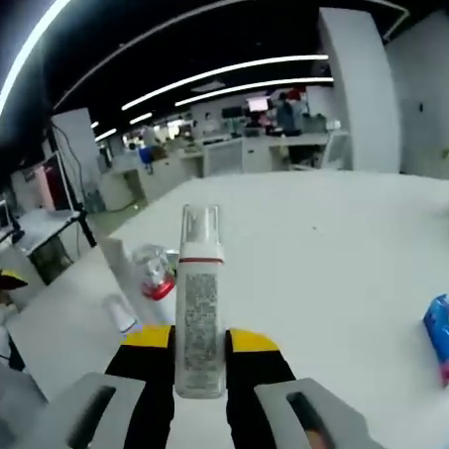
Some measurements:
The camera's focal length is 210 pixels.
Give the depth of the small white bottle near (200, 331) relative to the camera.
0.098 m.

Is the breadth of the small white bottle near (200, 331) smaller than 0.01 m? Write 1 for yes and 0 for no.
0

